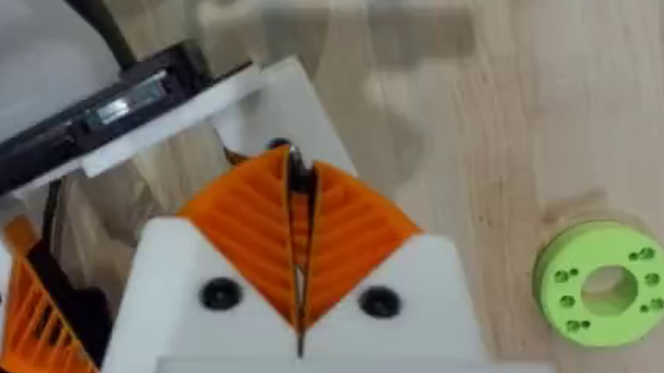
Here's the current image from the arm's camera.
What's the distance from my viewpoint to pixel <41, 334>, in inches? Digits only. 9.3
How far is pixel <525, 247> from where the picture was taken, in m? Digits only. 0.423
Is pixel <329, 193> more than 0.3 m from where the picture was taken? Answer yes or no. No.
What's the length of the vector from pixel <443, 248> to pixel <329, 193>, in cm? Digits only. 3.7
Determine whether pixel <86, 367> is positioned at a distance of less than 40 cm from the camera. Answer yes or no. Yes.
